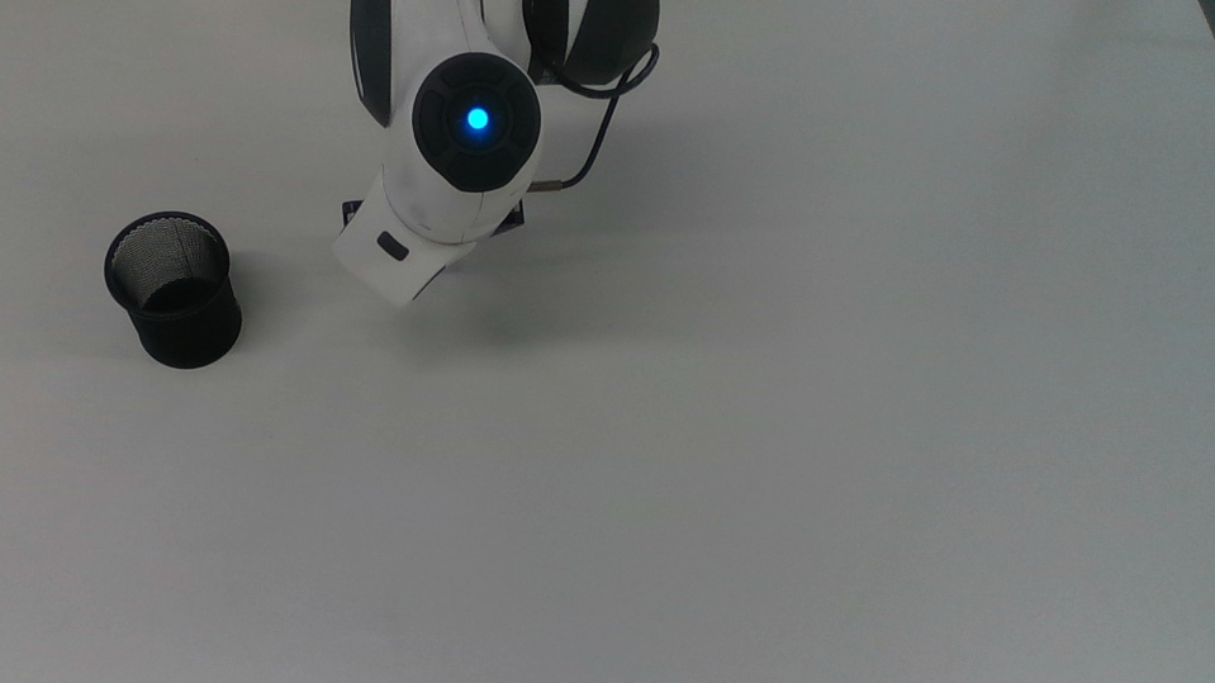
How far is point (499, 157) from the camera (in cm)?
59.5
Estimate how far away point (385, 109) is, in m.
0.64
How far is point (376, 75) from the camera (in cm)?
63.8
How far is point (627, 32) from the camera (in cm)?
64.5
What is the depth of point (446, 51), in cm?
59.1
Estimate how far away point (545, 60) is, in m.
0.65
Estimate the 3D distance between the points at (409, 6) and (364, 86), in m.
0.06
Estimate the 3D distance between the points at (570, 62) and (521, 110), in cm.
8.1
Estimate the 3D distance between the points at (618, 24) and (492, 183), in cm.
12.7
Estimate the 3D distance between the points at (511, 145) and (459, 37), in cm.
6.4
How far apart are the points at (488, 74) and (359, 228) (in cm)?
17.3
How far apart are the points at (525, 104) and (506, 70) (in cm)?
2.0
